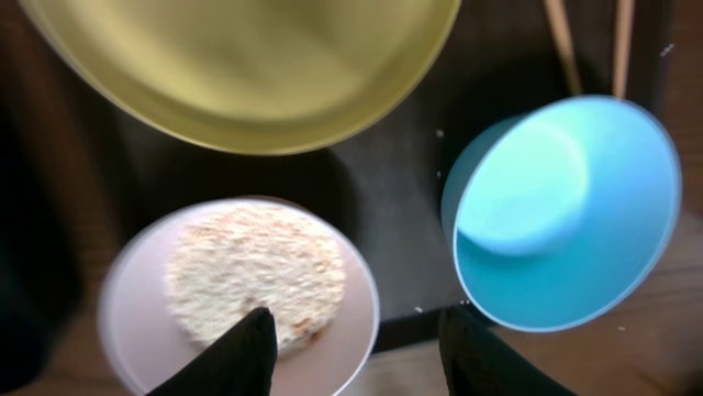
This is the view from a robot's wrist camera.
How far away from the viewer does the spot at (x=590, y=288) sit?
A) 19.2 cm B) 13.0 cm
A)
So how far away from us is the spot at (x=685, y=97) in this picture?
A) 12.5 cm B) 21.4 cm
B)
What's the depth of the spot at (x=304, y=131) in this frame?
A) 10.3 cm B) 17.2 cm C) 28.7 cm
B)
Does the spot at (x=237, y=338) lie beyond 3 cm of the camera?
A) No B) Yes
B)
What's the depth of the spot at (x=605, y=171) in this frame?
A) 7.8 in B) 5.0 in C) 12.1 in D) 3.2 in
A)
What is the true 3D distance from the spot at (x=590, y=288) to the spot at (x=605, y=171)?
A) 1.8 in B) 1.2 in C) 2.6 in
C)
